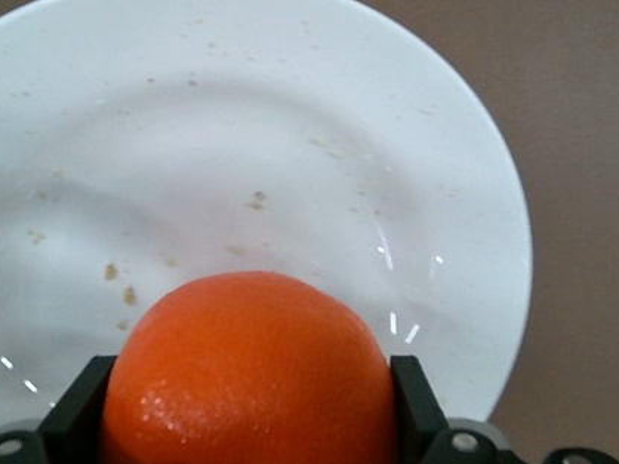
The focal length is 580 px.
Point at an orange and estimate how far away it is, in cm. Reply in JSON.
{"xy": [251, 395], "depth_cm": 11.8}
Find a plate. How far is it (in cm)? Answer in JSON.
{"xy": [153, 131], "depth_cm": 18.5}
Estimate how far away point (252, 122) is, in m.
0.19
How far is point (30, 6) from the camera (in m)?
0.15
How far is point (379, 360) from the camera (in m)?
0.14
